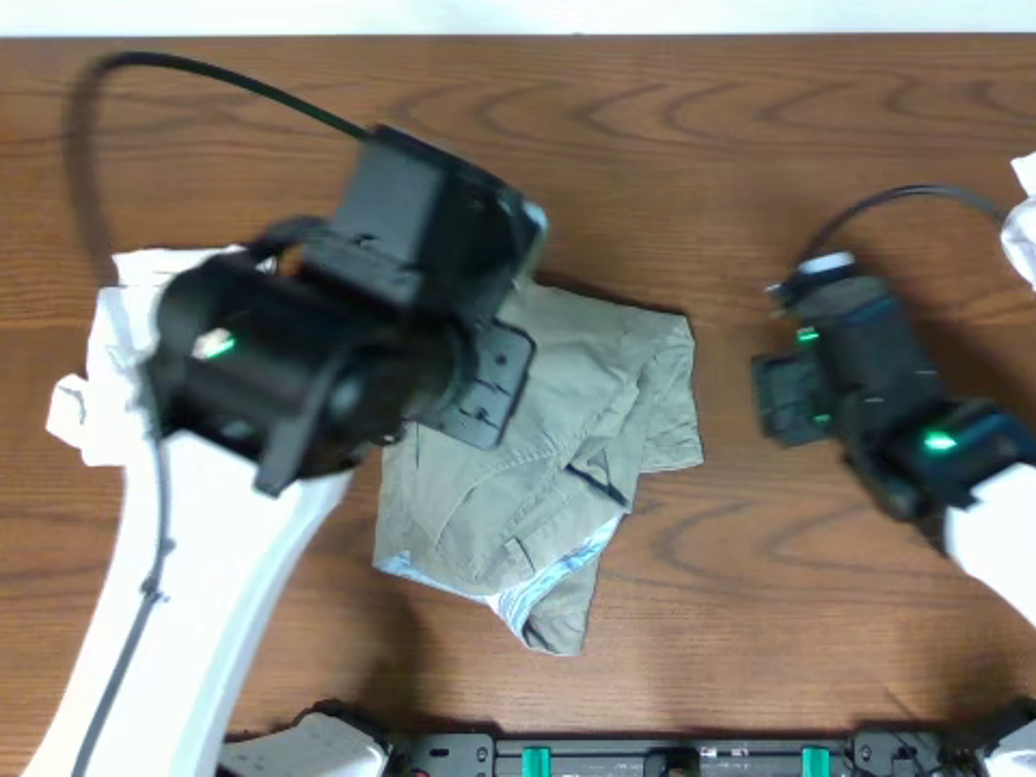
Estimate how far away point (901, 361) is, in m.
0.588
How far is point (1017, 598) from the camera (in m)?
0.522
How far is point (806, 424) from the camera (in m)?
0.725
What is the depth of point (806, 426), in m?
0.726
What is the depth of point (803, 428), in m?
0.726
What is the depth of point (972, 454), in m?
0.547
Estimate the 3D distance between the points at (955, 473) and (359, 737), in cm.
43.3
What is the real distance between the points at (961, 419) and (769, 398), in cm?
19.1
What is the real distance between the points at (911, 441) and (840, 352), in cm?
7.2
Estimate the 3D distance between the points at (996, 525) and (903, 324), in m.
0.131
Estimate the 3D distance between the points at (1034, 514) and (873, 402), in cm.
11.5
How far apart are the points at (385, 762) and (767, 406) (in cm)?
37.1
